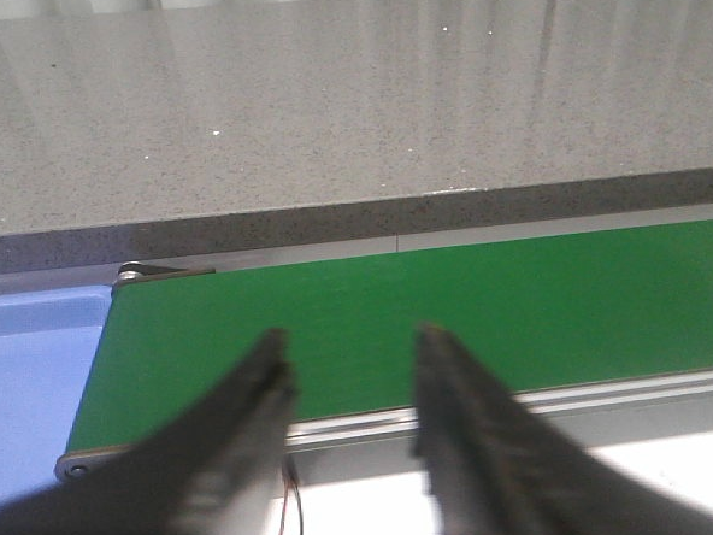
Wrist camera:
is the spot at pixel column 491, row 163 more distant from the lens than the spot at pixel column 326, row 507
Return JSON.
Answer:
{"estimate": true}
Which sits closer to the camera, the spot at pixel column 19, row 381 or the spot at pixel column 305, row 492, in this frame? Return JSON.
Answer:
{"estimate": "spot at pixel column 305, row 492"}
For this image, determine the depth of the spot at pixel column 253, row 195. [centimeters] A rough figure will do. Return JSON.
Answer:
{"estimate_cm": 51}
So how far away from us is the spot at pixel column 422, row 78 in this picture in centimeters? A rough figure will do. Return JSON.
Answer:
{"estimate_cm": 71}
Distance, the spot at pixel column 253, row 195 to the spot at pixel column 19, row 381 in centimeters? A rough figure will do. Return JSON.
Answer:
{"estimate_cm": 24}
